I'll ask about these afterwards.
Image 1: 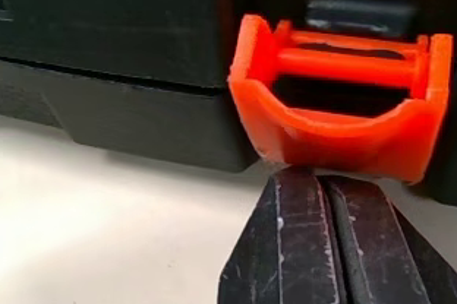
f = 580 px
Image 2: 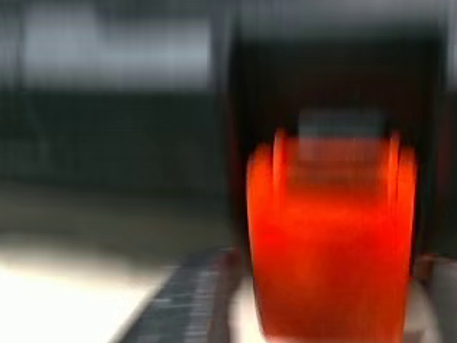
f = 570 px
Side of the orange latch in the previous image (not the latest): right.
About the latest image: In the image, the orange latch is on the right.
